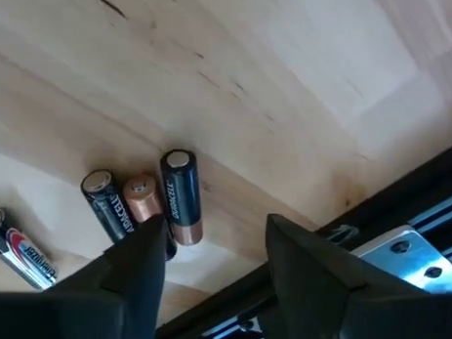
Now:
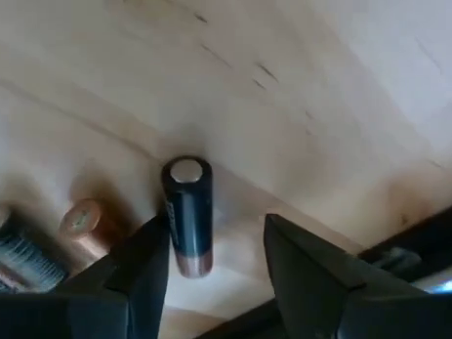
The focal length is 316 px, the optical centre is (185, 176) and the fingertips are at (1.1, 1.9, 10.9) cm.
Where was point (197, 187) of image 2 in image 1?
[186, 171]
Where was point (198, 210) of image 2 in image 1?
[188, 189]
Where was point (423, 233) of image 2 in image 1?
[361, 212]
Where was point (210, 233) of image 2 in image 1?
[199, 205]
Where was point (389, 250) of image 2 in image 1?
[338, 227]
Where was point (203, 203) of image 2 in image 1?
[192, 184]
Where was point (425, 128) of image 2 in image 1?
[351, 129]
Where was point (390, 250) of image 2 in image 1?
[339, 227]
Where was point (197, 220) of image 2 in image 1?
[188, 197]
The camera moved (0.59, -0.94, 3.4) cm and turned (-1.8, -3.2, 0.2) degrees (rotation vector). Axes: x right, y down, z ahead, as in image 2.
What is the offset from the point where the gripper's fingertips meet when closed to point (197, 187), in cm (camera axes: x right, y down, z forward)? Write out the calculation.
Match in image 1: (186, 171)
Lens distortion: small
Without the rotation = (186, 171) rotated by (1.8, 3.2, -0.2) degrees = (204, 161)
Parallax in y = 161 − 187 = -26 px
Pixels from centre = 161 − 176 = -15 px
Depth = (focal length × move down − pixels from centre × move ahead) ÷ parallax = (316 × (-0.94) − (-15) × 3.4) ÷ (-26) = (-297.04 − (-51)) ÷ (-26) = -246.04 ÷ (-26) = 9.5 cm
Right of the camera = (x − centre x) × depth ÷ focal length = (197 − 185) × 9.5 ÷ 316 = 0.4 cm
Down from the camera = (y − centre y) × depth ÷ focal length = (187 − 176) × 9.5 ÷ 316 = 0.3 cm
Offset = (right, down, depth) − fingertips = (0.4, 0.3, 9.5) − (1.1, 1.9, 10.9) = (-0.7, -1.6, -1.4) cm
Between the fingers? no
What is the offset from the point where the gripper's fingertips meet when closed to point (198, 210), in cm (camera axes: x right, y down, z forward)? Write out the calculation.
Match in image 1: (188, 189)
Lens distortion: small
Without the rotation = (188, 189) rotated by (1.8, 3.2, -0.2) degrees = (206, 179)
Parallax in y = 179 − 210 = -31 px
Pixels from centre = 179 − 176 = 3 px
Depth = (focal length × move down − pixels from centre × move ahead) ÷ parallax = (316 × (-0.94) − 3 × 3.4) ÷ (-31) = (-297.04 − 10.2) ÷ (-31) = -307.24 ÷ (-31) = 9.9 cm
Right of the camera = (x − centre x) × depth ÷ focal length = (198 − 185) × 9.9 ÷ 316 = 0.4 cm
Down from the camera = (y − centre y) × depth ÷ focal length = (210 − 176) × 9.9 ÷ 316 = 1.1 cm
Offset = (right, down, depth) − fingertips = (0.4, 1.1, 9.9) − (1.1, 1.9, 10.9) = (-0.7, -0.8, -1.0) cm
Between the fingers? maybe
